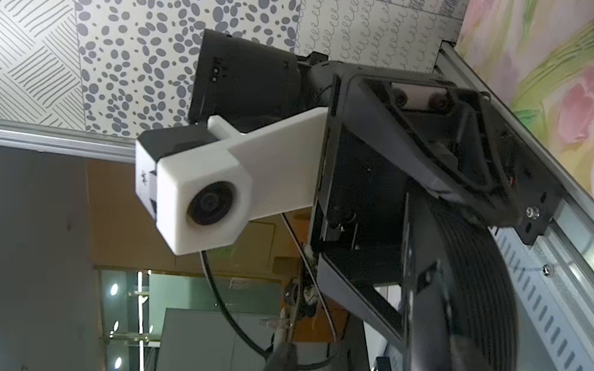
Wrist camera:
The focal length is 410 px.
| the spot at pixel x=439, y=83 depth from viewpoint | 18 centimeters |
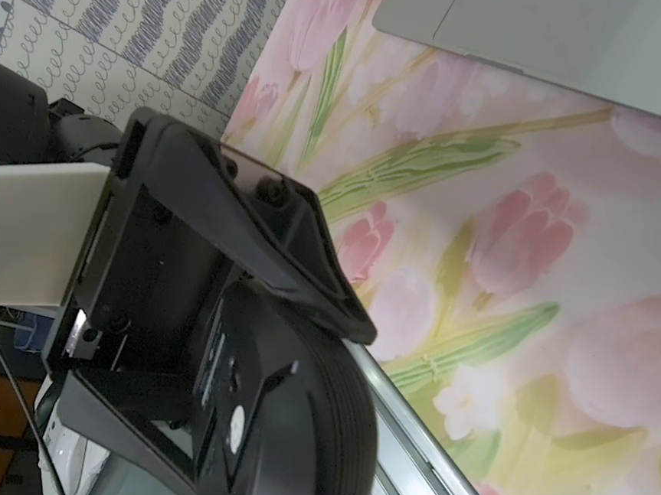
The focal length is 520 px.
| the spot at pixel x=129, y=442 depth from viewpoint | 15 centimeters |
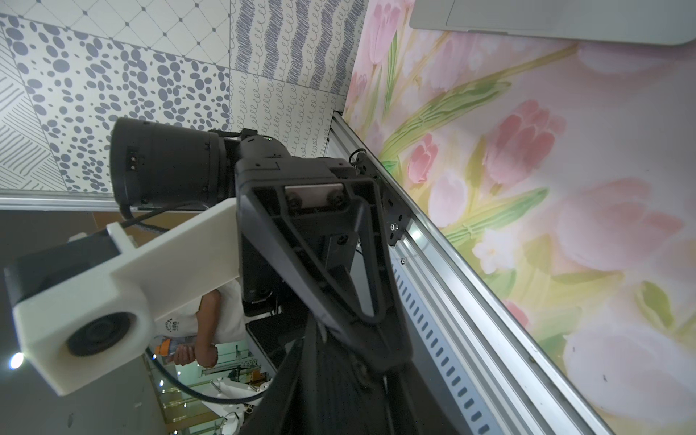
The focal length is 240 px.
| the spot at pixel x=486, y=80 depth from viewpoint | 26 centimeters |
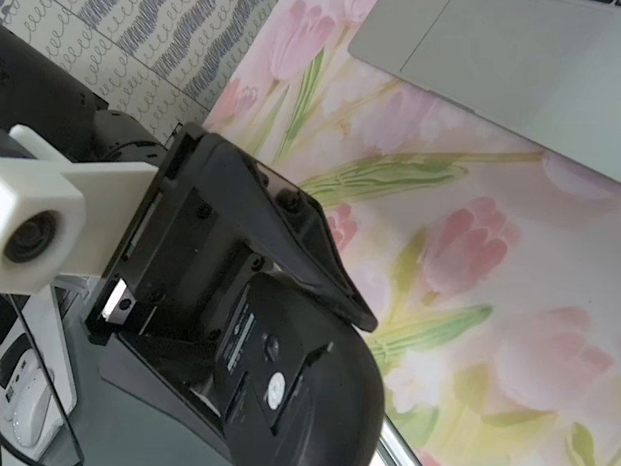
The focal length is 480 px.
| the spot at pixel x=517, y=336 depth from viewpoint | 33 centimeters |
